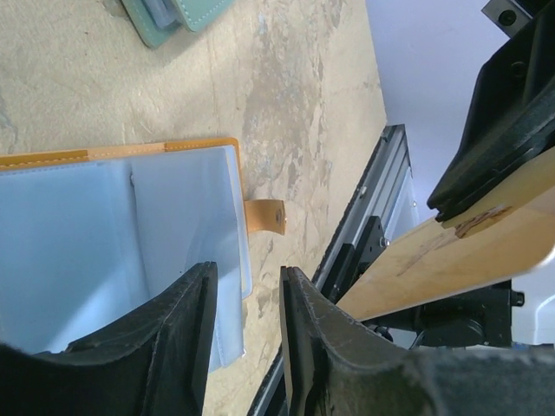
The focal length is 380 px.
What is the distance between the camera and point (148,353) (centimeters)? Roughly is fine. Roughly 7 cm from the viewpoint.
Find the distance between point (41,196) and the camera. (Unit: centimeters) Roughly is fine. Estimated at 13 cm.
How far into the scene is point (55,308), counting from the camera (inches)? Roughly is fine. 5 in or so.
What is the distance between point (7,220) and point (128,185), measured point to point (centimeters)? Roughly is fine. Somewhere around 5 cm.
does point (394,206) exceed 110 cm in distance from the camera Nope
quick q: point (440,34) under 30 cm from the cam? Nope
